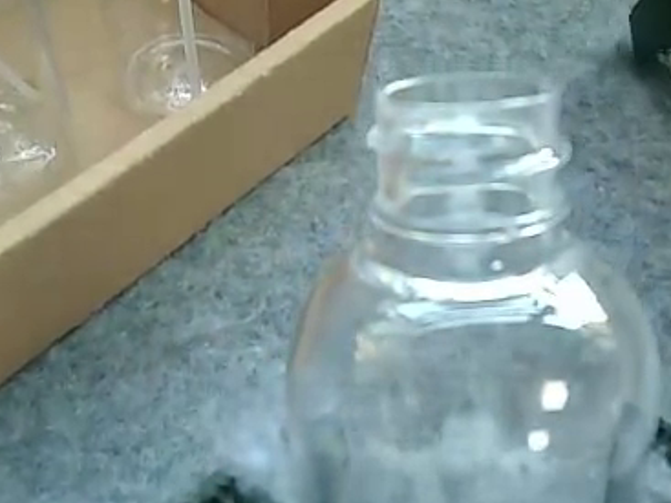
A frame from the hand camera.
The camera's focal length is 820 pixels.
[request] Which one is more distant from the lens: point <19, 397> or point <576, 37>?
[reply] point <576, 37>
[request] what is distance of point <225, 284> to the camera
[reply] approximately 201 millimetres
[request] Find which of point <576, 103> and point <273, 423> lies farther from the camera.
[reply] point <576, 103>
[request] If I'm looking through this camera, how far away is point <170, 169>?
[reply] approximately 178 millimetres
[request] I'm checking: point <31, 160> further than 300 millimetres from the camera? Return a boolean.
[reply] false
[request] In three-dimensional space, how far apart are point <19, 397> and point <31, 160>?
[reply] approximately 68 millimetres
